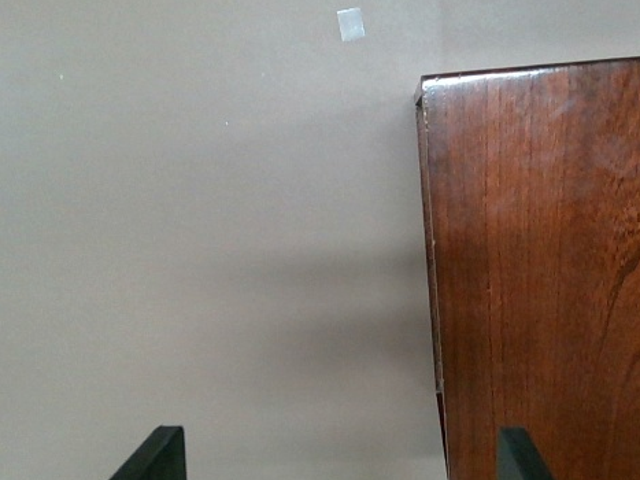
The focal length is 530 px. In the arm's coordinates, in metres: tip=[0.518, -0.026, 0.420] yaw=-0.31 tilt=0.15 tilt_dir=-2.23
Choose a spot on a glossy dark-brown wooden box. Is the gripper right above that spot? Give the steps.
Glossy dark-brown wooden box: pixel (616, 202)
Where the gripper would land: (385, 208)
Offset right in the picture ~ 0.164 m
Offset up in the picture ~ 0.038 m
Picture right, in the arm's axes = (cos(yaw), sin(yaw)) = (cos(-0.31), sin(-0.31)) = (0.952, -0.305)
Picture up, in the arm's axes = (-sin(yaw), cos(yaw)) = (0.305, 0.952)
Move = offset right * picture right + offset up * picture up = 0.164 * (0.952, -0.305) + 0.038 * (0.305, 0.952) = (0.168, -0.014) m
Target = tip + move = (0.518, -0.026) + (0.168, -0.014) = (0.686, -0.040) m
Distance to move = sqrt(0.168**2 + (-0.014)**2) = 0.169 m
Lined up (within 0.02 m)? 0.169 >= 0.02, so no
